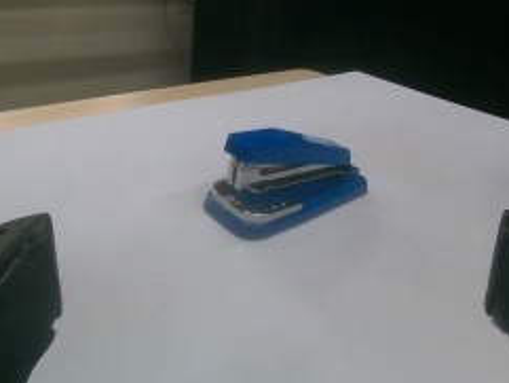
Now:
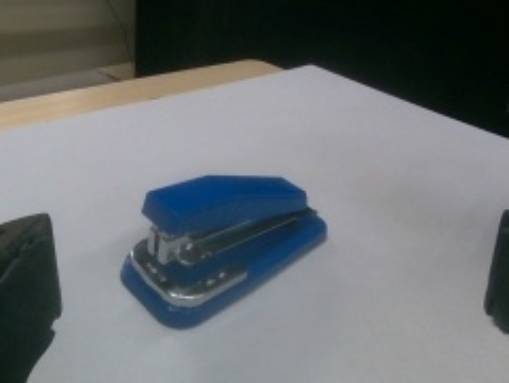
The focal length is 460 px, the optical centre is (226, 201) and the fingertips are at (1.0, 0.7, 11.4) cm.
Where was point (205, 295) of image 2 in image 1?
[271, 215]
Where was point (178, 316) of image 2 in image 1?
[248, 230]
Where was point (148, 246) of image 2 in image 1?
[227, 179]
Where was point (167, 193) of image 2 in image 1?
[244, 134]
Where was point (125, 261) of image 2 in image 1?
[207, 195]
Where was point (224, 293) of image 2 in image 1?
[285, 217]
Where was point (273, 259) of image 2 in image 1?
[323, 199]
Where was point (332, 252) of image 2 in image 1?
[372, 202]
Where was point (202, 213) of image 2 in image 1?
[270, 149]
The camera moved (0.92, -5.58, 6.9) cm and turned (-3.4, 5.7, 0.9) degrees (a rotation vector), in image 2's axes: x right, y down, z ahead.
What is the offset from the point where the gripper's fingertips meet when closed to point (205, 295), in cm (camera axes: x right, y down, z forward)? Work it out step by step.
In image 1: (271, 215)
Lens distortion: small
Corrected for the turn = (271, 215) rotated by (3.4, -5.7, -0.9) degrees = (225, 187)
Parallax in y = 187 - 295 = -108 px
Pixels from centre = 187 - 201 = -14 px
Depth = (focal length * move down - pixels from centre * move ahead) / parallax = (460 * (-5.58) - (-14) * 6.9) / (-108) = (-2566.8 - (-96.6)) / (-108) = -2470.2 / (-108) = 22.9 cm
Right of the camera = (x - centre x) * depth / focal length = (205 - 226) * 22.9 / 460 = -1.0 cm
Down from the camera = (y - centre y) * depth / focal length = (295 - 201) * 22.9 / 460 = 4.7 cm
Offset = (right, down, depth) - fingertips = (-1.0, 4.7, 22.9) - (1.0, 0.7, 11.4) = (-2.0, 4.0, 11.5) cm
Would the fingertips close on that exact spot? no
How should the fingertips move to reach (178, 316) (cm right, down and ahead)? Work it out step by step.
In image 1: (248, 230)
Lens distortion: small
Corrected for the turn = (248, 230) rotated by (3.4, -5.7, -0.9) degrees = (202, 203)
Parallax in y = 203 - 316 = -113 px
Pixels from centre = 203 - 201 = 2 px
Depth = (focal length * move down - pixels from centre * move ahead) / parallax = (460 * (-5.58) - 2 * 6.9) / (-113) = (-2566.8 - 13.8) / (-113) = -2580.6 / (-113) = 22.8 cm
Right of the camera = (x - centre x) * depth / focal length = (178 - 226) * 22.8 / 460 = -2.4 cm
Down from the camera = (y - centre y) * depth / focal length = (316 - 201) * 22.8 / 460 = 5.7 cm
Offset = (right, down, depth) - fingertips = (-2.4, 5.7, 22.8) - (1.0, 0.7, 11.4) = (-3.4, 5.0, 11.4) cm
Would the fingertips close on that exact spot? no
